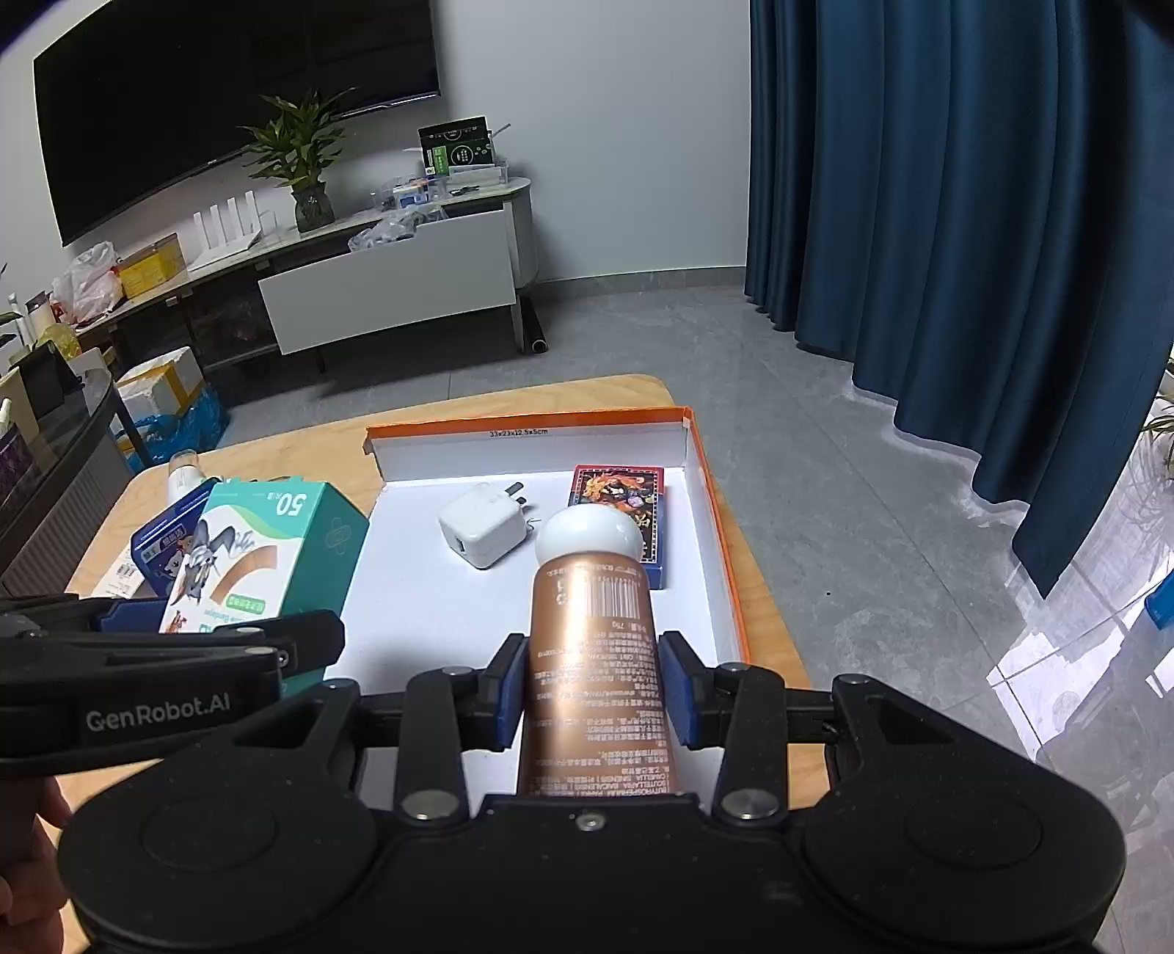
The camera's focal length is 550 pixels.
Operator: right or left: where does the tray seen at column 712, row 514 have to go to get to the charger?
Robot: left
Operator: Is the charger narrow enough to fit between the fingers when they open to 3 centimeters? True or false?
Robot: false
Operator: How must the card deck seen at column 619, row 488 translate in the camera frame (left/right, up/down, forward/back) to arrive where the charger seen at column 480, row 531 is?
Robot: 8.1 centimeters to the left, then 2.6 centimeters down, then 3.1 centimeters back
